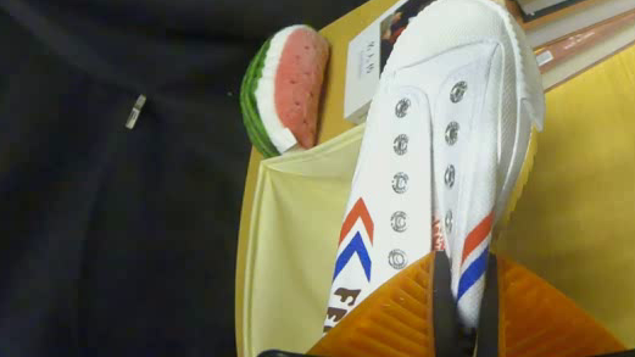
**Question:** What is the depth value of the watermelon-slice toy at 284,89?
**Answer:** ~644 mm

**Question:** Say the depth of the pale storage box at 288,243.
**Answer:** ~421 mm

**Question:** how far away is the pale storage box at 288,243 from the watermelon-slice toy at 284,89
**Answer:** ~328 mm

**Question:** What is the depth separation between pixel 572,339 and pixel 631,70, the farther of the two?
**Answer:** ~224 mm

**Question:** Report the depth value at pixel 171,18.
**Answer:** ~927 mm

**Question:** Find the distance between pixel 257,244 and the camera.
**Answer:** ~408 mm

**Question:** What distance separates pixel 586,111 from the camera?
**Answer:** ~339 mm

